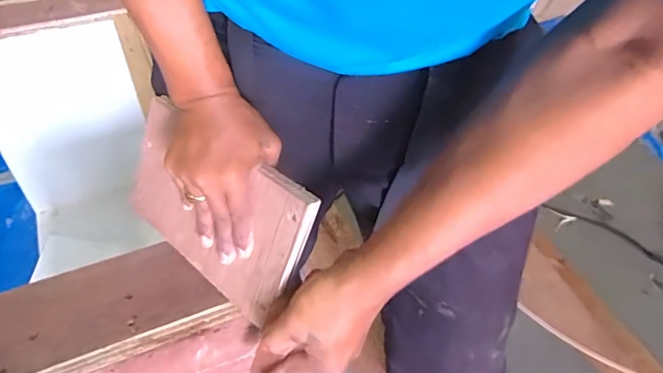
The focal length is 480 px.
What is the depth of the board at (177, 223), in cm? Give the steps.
Endpoints: (137, 165), (295, 267)
Physical size ≈ 19.3 cm
Apparent size = √((295 - 137)² + (267 - 165)²) = 188 px
Depth = focal length × physical size / apparent size = 480 × 19.3 / 188 = 49.3 cm
